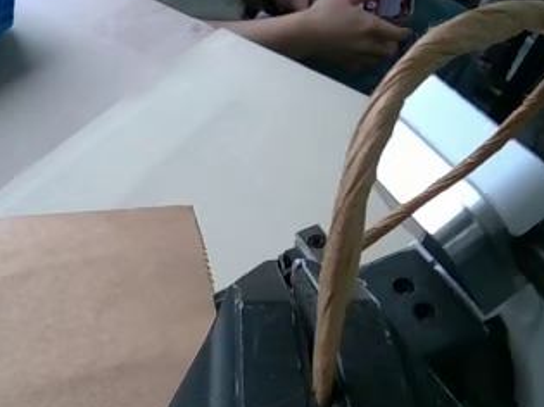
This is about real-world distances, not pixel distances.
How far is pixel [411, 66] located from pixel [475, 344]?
Somewhere around 11.3 cm.
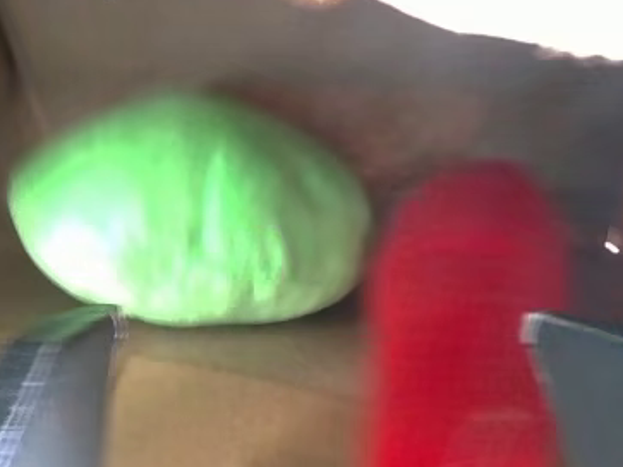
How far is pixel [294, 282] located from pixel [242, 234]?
Somewhere around 2.1 cm.
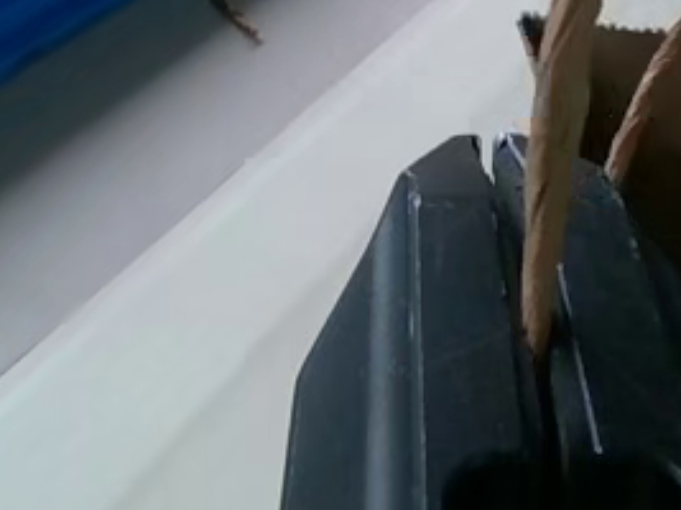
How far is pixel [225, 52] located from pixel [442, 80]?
Somewhere around 10.0 cm.
